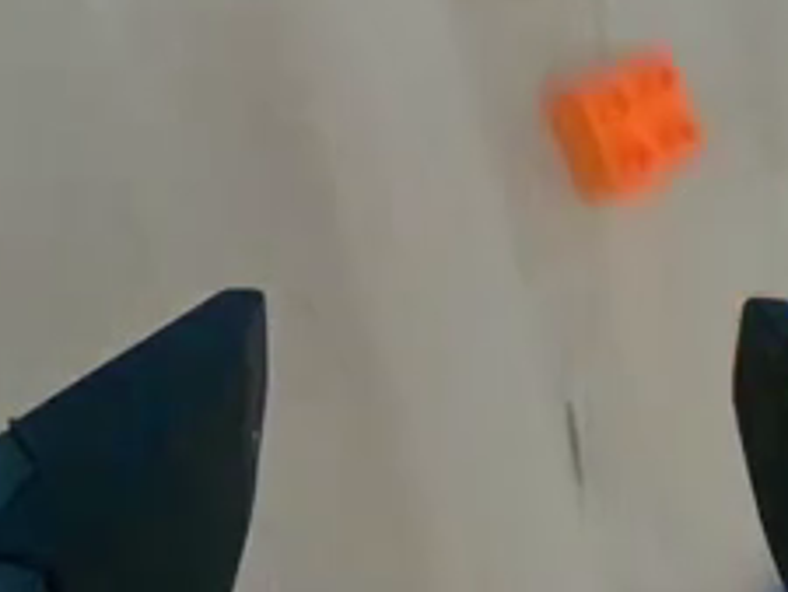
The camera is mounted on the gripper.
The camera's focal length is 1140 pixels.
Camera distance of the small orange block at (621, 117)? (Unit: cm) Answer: 30.1
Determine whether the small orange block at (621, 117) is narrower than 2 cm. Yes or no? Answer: No.
